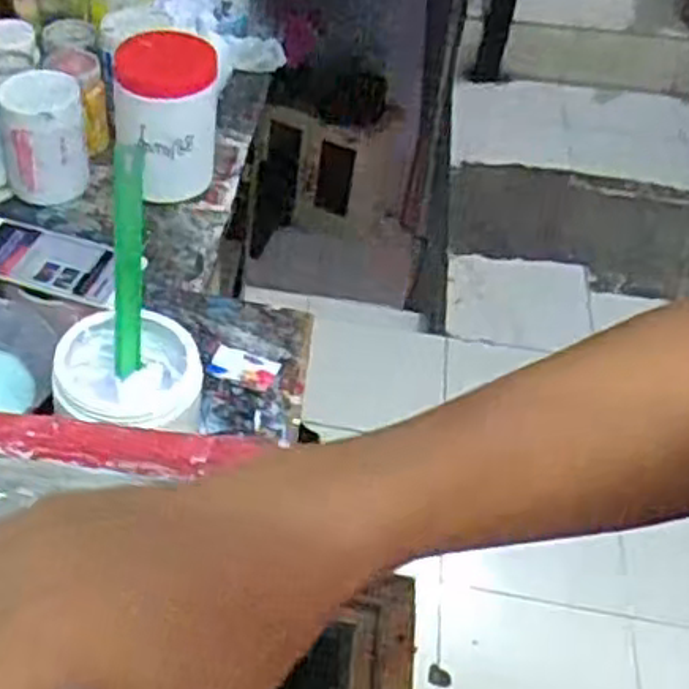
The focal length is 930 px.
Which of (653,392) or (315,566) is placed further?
(653,392)

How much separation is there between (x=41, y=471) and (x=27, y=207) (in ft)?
1.897

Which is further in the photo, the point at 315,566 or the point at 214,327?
the point at 214,327

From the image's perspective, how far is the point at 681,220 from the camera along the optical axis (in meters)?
2.657

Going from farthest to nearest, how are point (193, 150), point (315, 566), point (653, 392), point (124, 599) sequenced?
point (193, 150)
point (653, 392)
point (315, 566)
point (124, 599)

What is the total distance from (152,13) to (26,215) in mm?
275

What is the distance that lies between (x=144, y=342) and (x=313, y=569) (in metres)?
0.432

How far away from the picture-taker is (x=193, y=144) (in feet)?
3.072

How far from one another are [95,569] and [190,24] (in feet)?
3.196

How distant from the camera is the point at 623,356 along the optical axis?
0.359 metres

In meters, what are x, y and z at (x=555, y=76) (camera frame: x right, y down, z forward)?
(0.567, -0.747, 2.820)

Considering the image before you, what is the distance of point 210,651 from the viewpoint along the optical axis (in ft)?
0.779

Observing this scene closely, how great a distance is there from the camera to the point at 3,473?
1.470 ft

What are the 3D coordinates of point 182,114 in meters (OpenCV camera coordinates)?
(-0.160, -0.224, 0.910)

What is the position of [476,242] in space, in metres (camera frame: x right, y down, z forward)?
(0.374, -0.301, 2.935)

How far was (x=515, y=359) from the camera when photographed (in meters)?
2.157

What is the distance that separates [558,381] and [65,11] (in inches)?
35.10

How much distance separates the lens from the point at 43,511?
0.260 metres

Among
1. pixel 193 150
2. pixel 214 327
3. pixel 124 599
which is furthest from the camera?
pixel 193 150

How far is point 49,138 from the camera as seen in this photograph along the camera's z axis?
89.7 centimetres

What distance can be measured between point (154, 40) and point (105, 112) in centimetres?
10.2

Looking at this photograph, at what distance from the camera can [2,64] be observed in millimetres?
961
